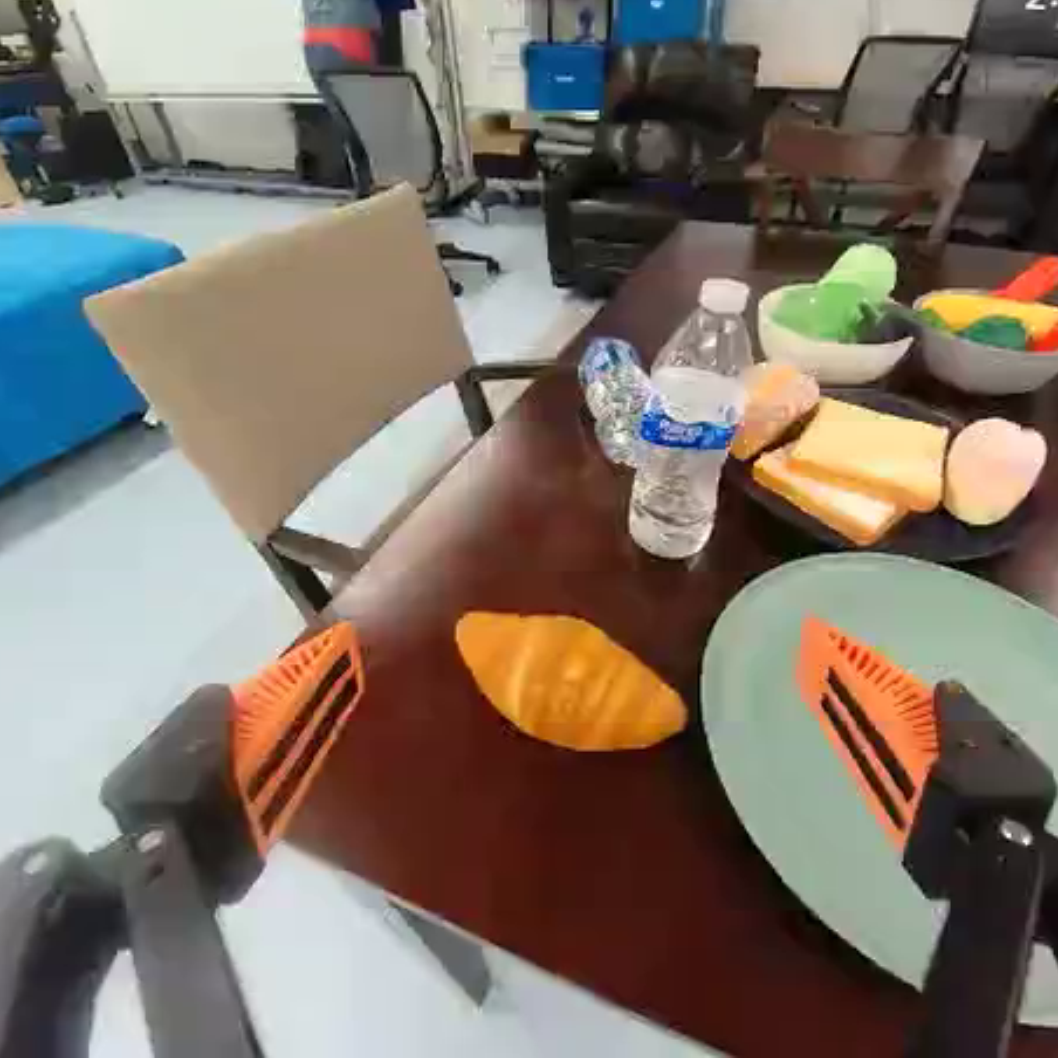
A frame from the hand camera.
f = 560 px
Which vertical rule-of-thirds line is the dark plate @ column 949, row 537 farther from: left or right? Left.
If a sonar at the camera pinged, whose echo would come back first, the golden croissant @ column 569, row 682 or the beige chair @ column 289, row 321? The golden croissant.
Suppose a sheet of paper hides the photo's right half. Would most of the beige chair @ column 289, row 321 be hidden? No.
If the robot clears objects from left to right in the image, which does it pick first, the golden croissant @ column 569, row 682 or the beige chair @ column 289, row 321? The beige chair.
